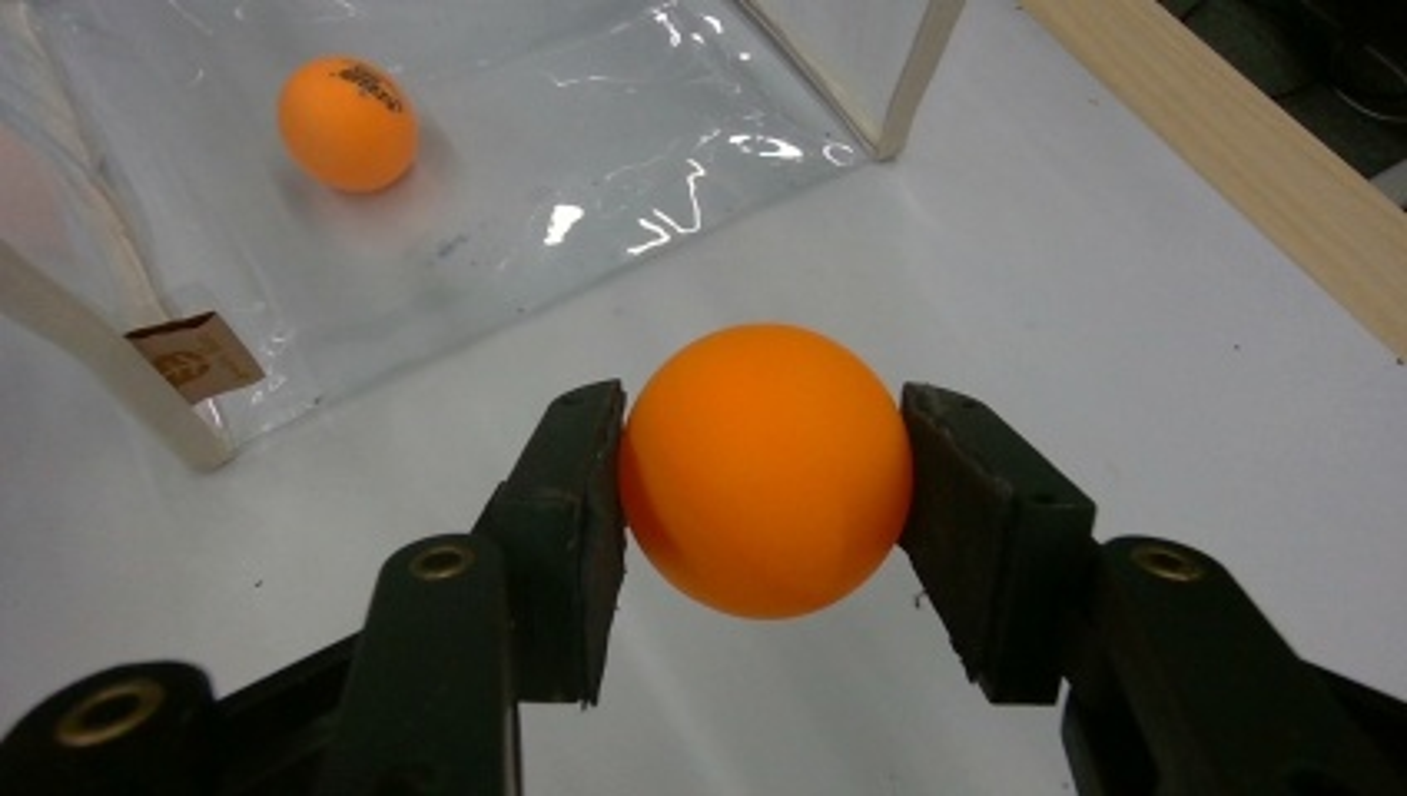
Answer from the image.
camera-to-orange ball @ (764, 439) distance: 8 centimetres.
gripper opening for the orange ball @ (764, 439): 3 centimetres.
